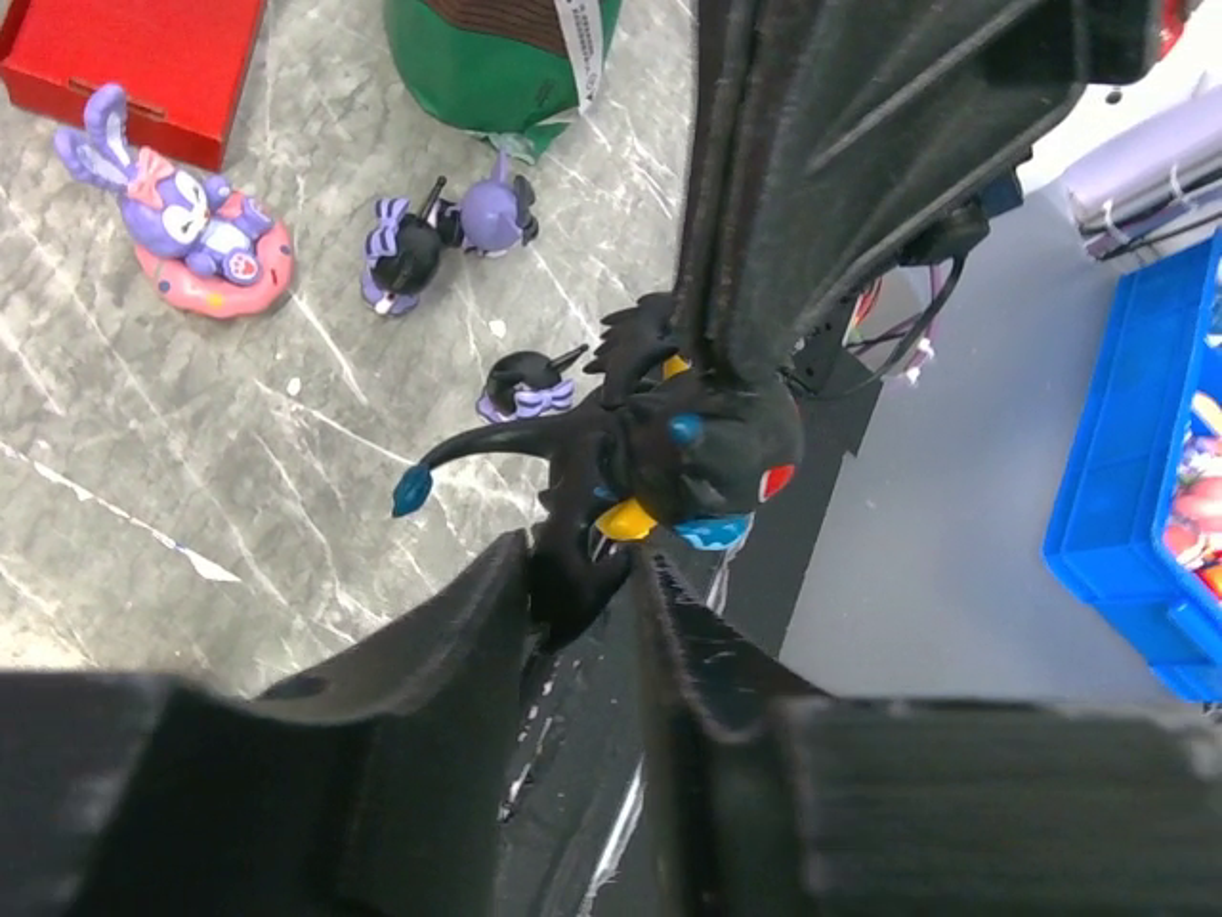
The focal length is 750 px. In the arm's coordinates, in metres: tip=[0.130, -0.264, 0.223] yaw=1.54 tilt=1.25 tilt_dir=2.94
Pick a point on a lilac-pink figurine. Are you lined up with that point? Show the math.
Lilac-pink figurine: at (214, 253)
Going straight down, the gripper lands at: (578, 552)
Offset right in the picture ≈ -0.092 m
Offset up in the picture ≈ 0.151 m
Picture right, in the arm's axes = (cos(yaw), sin(yaw)) = (cos(1.54), sin(1.54)) = (0.031, 1.000)
Picture up, in the arm's axes = (-sin(yaw), cos(yaw)) = (-1.000, 0.031)
Move = offset right * picture right + offset up * picture up = -0.092 * (0.031, 1.000) + 0.151 * (-1.000, 0.031) = (-0.154, -0.087) m
Target = tip + move = (0.130, -0.264) + (-0.154, -0.087) = (-0.024, -0.351) m
Length of the move = sqrt((-0.154)^2 + (-0.087)^2) = 0.177 m
Lined up (within 0.02 m)? 0.177 >= 0.02, so no
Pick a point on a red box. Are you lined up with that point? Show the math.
Red box: at (176, 52)
Going straight down, the gripper lands at: (578, 552)
Offset right in the picture ≈ -0.123 m
Offset up in the picture ≈ 0.243 m
Picture right, in the arm's axes = (cos(yaw), sin(yaw)) = (cos(1.54), sin(1.54)) = (0.031, 1.000)
Picture up, in the arm's axes = (-sin(yaw), cos(yaw)) = (-1.000, 0.031)
Move = offset right * picture right + offset up * picture up = -0.123 * (0.031, 1.000) + 0.243 * (-1.000, 0.031) = (-0.247, -0.115) m
Target = tip + move = (0.130, -0.264) + (-0.247, -0.115) = (-0.117, -0.379) m
Length of the move = sqrt((-0.247)^2 + (-0.115)^2) = 0.272 m
Lined up (within 0.02 m)? 0.272 >= 0.02, so no
